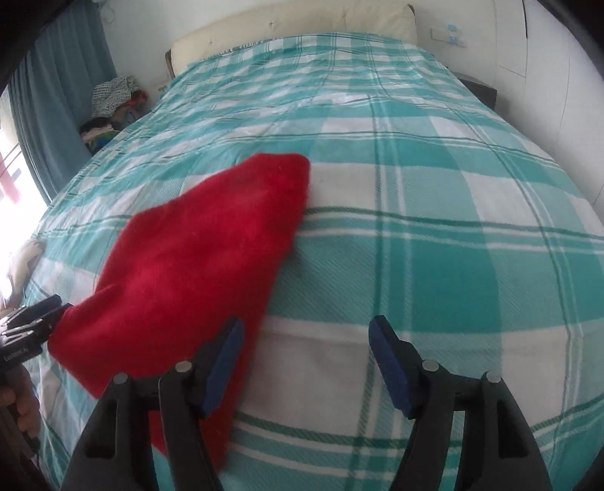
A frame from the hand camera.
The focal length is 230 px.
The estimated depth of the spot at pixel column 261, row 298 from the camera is 6 in.
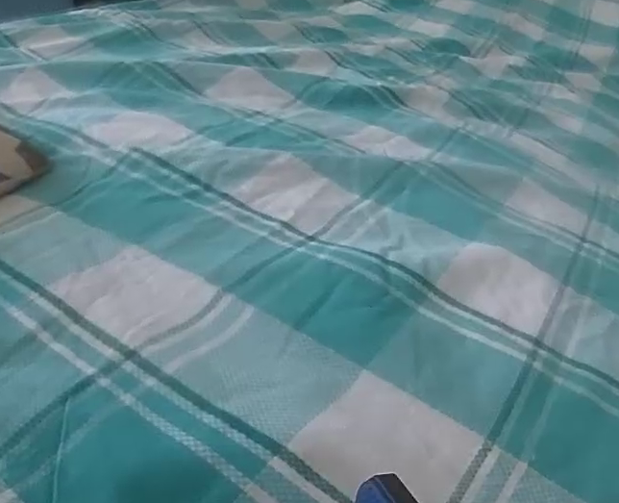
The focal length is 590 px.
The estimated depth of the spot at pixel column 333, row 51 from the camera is 33 in.
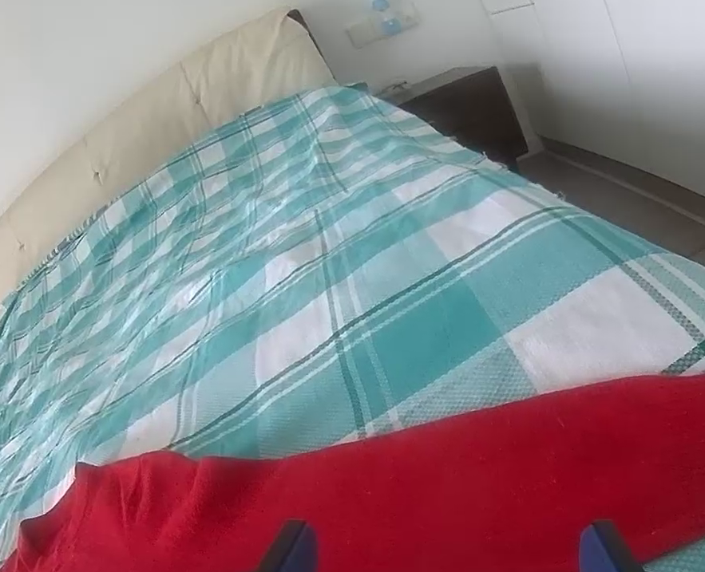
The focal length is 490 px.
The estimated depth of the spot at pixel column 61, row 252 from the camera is 58 in.
